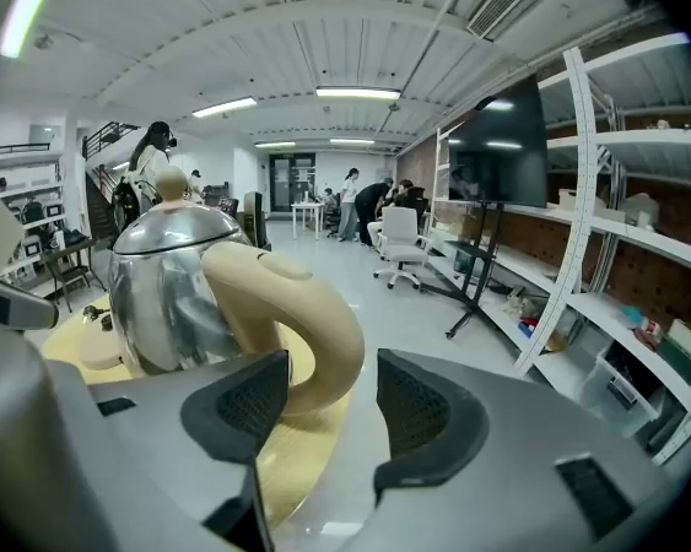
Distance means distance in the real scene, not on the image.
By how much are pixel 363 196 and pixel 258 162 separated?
386.7cm

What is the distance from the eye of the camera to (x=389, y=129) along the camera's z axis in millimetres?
4117

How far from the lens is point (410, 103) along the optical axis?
254.7 centimetres

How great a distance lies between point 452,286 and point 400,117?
12.834 feet

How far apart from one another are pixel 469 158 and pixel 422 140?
355.8 centimetres

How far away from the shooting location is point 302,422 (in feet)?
0.508

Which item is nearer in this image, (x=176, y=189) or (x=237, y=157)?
(x=176, y=189)

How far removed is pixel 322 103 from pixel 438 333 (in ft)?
13.251

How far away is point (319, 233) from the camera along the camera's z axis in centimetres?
433.1

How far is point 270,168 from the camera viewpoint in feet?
15.379

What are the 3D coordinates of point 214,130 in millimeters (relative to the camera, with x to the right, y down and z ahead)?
(-3374, -3746, 3266)

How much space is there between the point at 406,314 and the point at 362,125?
4908 millimetres

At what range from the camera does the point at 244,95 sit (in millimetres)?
2141

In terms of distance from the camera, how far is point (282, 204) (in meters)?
5.138

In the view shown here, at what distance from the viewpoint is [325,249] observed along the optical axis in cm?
328.8

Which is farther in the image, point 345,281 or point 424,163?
point 424,163

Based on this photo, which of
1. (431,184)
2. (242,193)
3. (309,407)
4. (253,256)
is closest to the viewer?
(253,256)

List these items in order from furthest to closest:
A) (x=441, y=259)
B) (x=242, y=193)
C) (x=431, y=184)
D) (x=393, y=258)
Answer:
(x=242, y=193) → (x=431, y=184) → (x=441, y=259) → (x=393, y=258)

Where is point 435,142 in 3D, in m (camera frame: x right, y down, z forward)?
(2.004, -2.819, 3.251)

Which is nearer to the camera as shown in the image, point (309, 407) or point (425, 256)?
point (309, 407)

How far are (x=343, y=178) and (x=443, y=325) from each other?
485.2 centimetres

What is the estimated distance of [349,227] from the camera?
12.458 ft

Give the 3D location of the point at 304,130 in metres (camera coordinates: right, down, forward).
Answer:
(-1.088, -4.099, 4.242)
